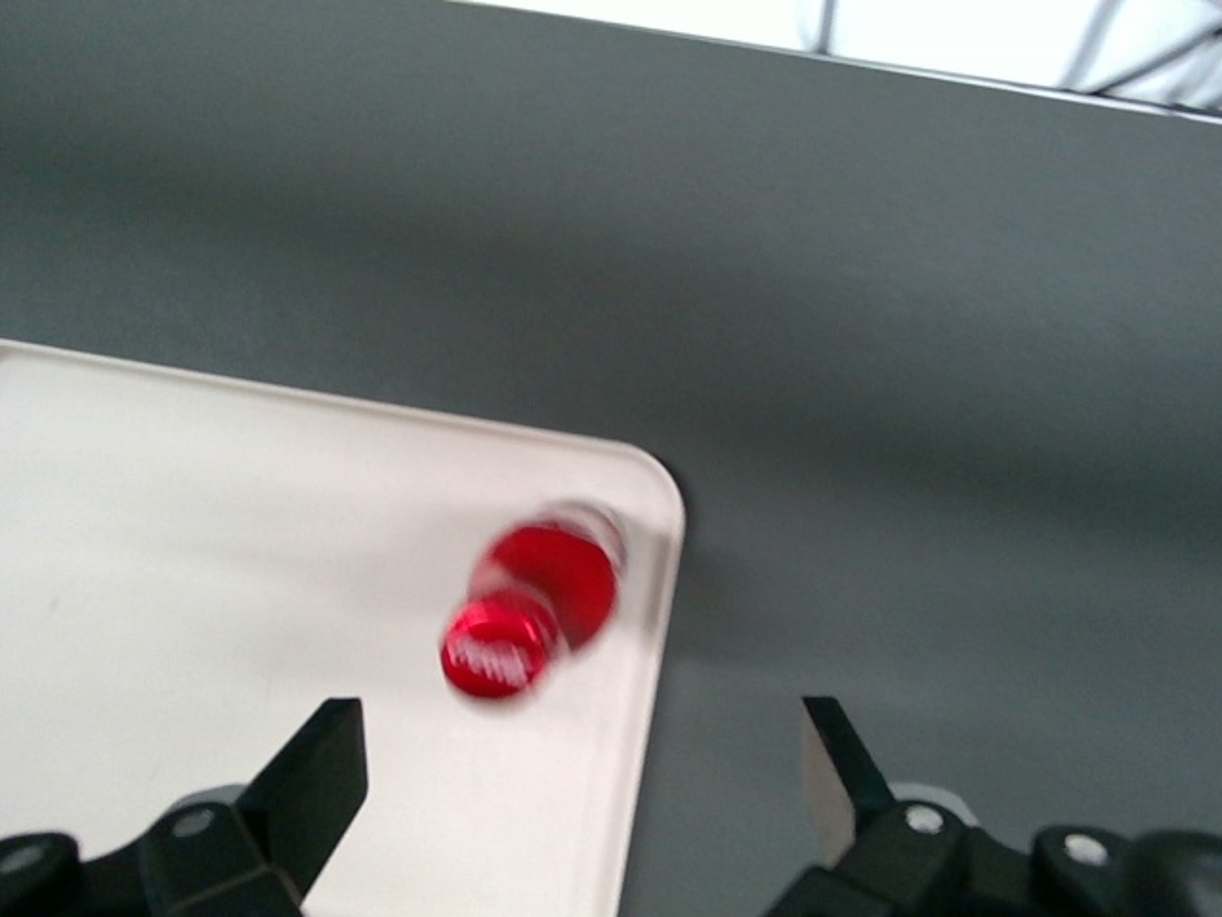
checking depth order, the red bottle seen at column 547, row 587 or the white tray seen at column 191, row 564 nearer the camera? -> The red bottle
